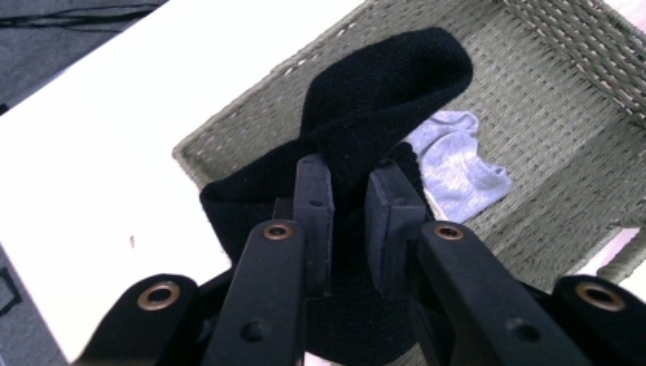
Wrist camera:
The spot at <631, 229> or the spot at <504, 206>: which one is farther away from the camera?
spot at <504, 206>
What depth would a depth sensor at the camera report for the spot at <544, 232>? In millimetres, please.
330
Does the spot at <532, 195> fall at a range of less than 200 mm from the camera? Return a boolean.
false
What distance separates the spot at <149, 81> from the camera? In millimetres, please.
386
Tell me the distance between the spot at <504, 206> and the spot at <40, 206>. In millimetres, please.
487
